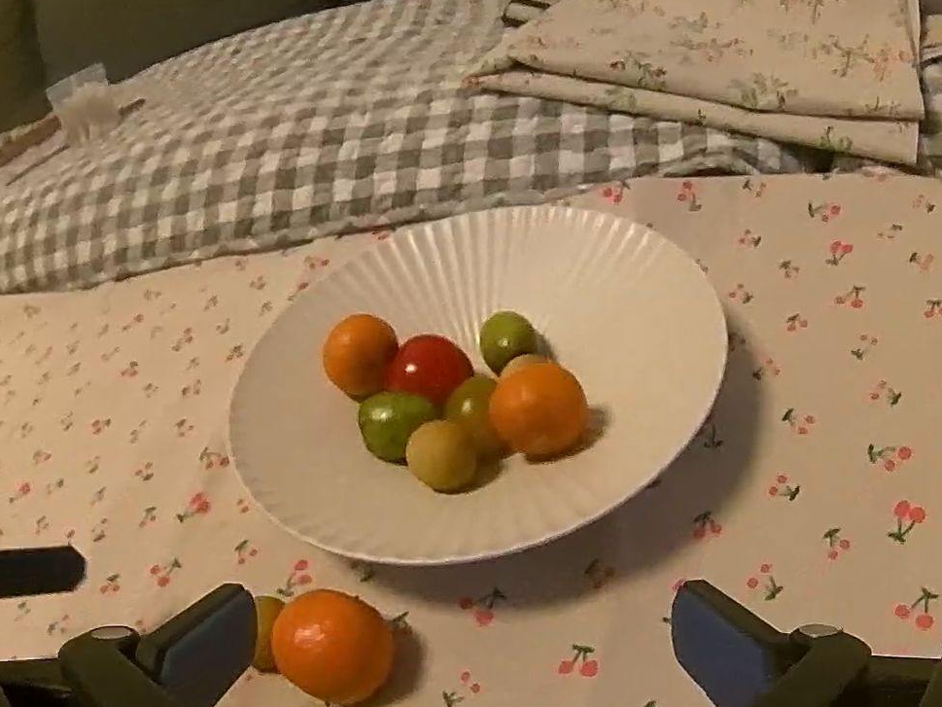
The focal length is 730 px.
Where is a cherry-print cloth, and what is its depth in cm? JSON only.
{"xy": [903, 427], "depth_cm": 24.7}
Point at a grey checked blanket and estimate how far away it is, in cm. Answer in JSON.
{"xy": [320, 155], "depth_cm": 47.9}
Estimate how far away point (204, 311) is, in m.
0.455
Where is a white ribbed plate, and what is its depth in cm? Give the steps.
Position in the image: (621, 291)
Edges: (229, 439), (727, 333)
Apparent span = √((727 - 229)² + (439 - 333)²) = 509 px
True span ≈ 20.8 cm
Distance = focal length × true span / apparent span = 730 × 20.8 / 509 = 29.8 cm
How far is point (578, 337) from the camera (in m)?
0.326
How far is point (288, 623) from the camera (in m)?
0.233
